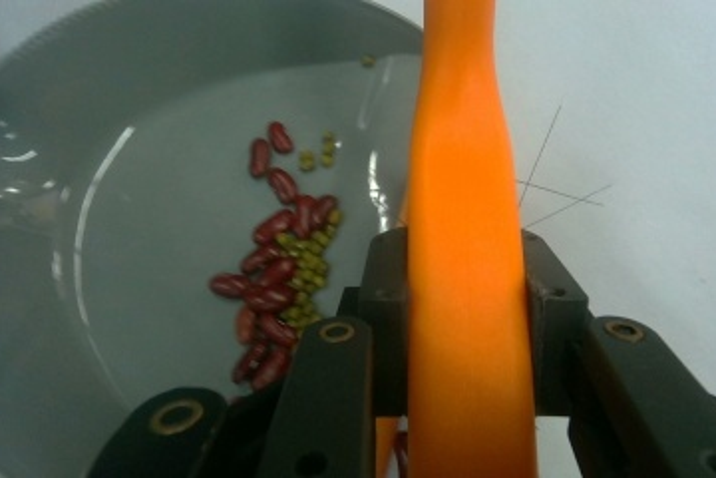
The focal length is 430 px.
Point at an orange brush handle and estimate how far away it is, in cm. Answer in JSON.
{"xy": [472, 431], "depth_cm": 7.3}
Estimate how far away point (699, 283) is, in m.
0.147
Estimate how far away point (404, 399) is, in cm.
7.8
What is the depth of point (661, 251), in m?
0.151
